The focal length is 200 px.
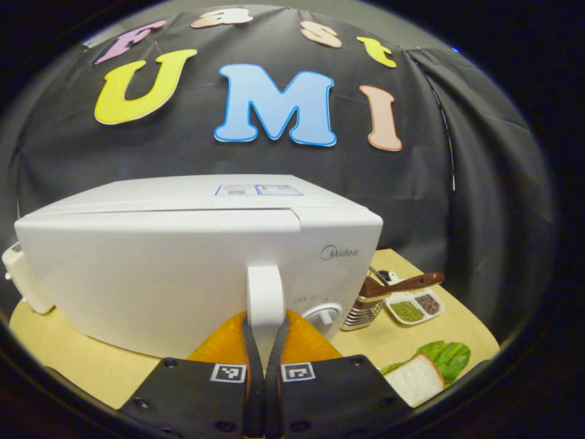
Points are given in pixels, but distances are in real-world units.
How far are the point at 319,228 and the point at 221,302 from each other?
10.2 centimetres

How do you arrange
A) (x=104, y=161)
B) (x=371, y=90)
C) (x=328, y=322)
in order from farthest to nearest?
1. (x=371, y=90)
2. (x=104, y=161)
3. (x=328, y=322)

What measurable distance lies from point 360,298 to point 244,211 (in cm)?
24.5

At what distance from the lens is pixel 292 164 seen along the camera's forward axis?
0.544m

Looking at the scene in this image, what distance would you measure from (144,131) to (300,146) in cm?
45.6

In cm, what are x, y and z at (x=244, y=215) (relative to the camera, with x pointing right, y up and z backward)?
(-3.2, 0.3, -12.7)

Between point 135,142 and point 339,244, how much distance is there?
22.49 inches

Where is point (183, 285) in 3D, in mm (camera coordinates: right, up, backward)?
(-80, -57, -121)

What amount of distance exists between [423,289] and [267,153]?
1.970 ft

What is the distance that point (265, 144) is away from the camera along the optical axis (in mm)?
504

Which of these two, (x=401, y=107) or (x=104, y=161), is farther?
(x=401, y=107)

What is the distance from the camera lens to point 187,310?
130mm

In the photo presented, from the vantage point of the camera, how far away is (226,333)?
9.2cm

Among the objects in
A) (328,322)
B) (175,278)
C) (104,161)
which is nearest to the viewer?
(175,278)

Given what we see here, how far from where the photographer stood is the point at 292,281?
0.147 meters

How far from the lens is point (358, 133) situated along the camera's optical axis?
1.873 feet

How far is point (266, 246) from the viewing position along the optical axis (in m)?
0.129

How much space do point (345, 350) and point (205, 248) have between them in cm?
32.4

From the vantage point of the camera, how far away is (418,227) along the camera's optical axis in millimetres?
679

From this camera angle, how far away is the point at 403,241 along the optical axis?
0.685 m

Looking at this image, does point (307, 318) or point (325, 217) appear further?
point (307, 318)

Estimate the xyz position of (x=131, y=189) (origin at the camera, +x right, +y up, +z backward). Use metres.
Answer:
(-0.197, 0.044, -0.179)

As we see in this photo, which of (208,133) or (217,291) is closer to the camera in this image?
(217,291)
